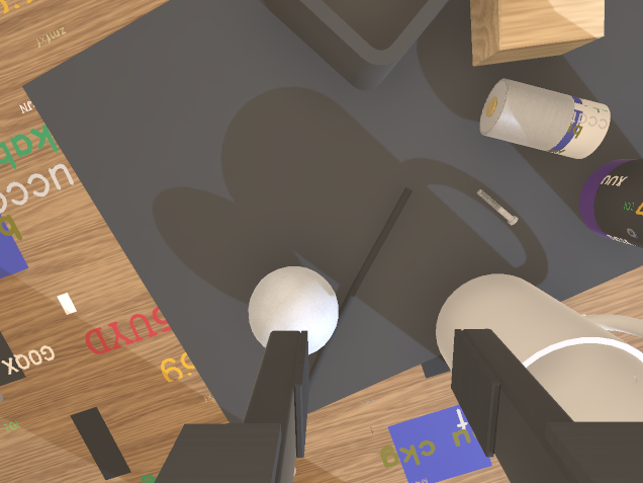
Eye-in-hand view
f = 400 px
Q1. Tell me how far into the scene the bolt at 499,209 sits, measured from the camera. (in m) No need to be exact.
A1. About 0.26 meters.

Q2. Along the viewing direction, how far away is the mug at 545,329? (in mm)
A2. About 193 millimeters.

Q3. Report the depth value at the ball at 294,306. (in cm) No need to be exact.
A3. About 23 centimeters.

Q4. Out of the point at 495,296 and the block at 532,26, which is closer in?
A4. The block at 532,26.

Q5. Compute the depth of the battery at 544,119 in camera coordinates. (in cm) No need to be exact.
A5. About 22 centimeters.

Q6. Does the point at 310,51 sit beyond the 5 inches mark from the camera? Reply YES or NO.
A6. YES.

